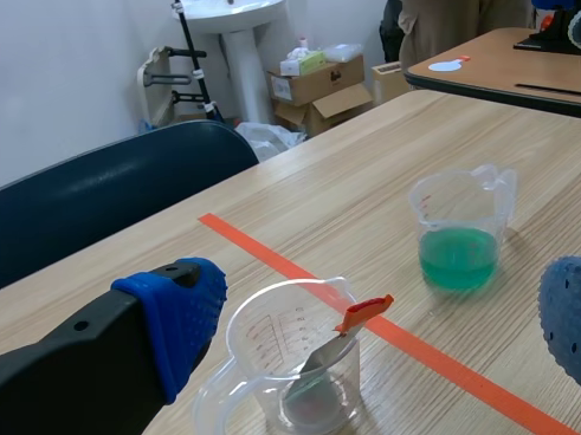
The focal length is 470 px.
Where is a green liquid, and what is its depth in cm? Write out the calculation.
Pixel: (458, 257)
Edges: (420, 259), (496, 259)
Apparent size = 496 - 420 = 76 px
True size: about 6.9 cm
Depth = focal length * true size / apparent size = 470 * 6.9 / 76 = 42.7 cm
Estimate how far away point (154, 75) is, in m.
2.163
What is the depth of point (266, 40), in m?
2.510
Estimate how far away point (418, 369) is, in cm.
37.9
